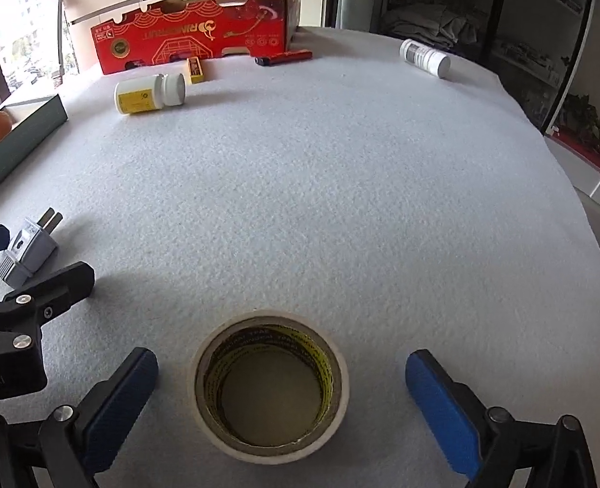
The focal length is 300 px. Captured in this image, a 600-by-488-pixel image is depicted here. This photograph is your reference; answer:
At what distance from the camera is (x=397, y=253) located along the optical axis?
147 mm

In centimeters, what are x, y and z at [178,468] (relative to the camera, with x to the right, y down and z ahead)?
(-4.4, 8.3, 8.0)

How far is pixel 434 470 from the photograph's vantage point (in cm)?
8.3

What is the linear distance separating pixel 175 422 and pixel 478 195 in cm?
22.5

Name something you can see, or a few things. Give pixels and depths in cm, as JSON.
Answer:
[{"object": "tape roll", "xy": [272, 385], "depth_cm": 10.4}]

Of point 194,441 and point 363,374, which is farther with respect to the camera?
point 363,374

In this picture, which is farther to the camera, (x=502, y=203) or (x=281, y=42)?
(x=281, y=42)

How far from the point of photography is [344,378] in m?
0.079

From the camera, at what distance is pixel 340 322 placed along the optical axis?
122 mm

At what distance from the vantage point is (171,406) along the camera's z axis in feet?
0.311

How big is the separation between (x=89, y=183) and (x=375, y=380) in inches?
8.53

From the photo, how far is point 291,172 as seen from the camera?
0.591 feet

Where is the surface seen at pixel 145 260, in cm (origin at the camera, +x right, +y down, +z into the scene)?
(-7.8, 0.7, 13.5)

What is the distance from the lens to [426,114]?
9.96 inches

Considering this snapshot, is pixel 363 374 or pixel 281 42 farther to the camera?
pixel 281 42

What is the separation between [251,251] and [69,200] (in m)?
0.145

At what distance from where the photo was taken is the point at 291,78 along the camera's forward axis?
281mm

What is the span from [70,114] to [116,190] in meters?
0.215
